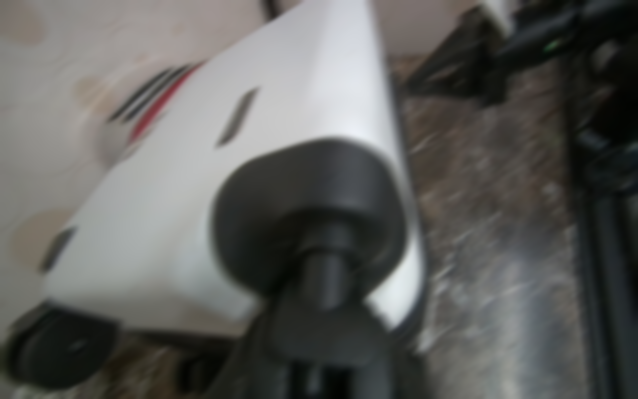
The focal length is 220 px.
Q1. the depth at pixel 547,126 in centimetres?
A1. approx. 39.0 centimetres

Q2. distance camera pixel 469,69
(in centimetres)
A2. approx. 25.3 centimetres

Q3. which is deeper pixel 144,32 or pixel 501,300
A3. pixel 144,32

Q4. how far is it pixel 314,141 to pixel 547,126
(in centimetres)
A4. approx. 51.5 centimetres

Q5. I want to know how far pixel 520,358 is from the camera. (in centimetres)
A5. approx. 24.9 centimetres

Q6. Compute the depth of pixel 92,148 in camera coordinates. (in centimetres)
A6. approx. 41.5 centimetres

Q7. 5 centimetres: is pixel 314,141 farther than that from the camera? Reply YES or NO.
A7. YES

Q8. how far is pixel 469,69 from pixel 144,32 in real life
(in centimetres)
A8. approx. 58.2 centimetres

